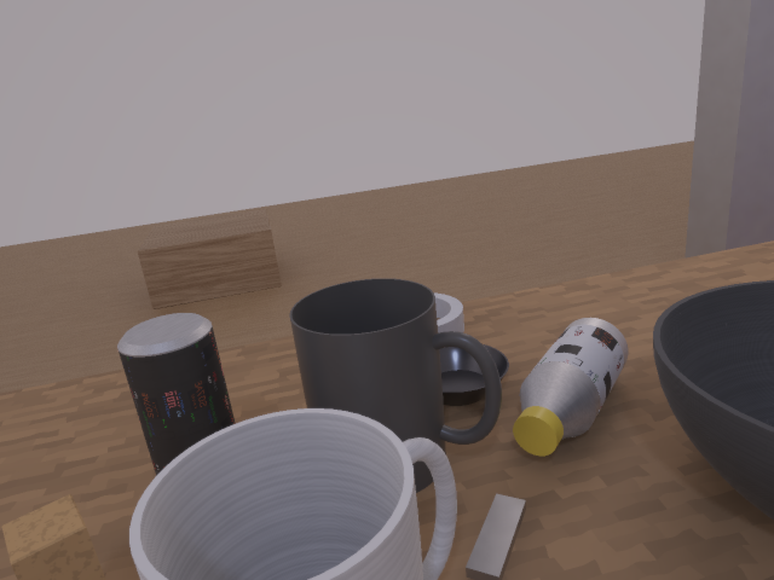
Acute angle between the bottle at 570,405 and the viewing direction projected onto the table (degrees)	36
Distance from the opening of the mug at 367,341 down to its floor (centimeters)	11.9
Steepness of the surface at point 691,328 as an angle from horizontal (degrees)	76
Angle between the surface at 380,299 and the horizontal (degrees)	90
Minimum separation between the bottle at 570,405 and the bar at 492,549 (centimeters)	3.8
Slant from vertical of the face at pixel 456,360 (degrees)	39
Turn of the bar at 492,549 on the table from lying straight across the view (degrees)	64
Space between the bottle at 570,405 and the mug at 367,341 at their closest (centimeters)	1.8
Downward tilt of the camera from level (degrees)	20
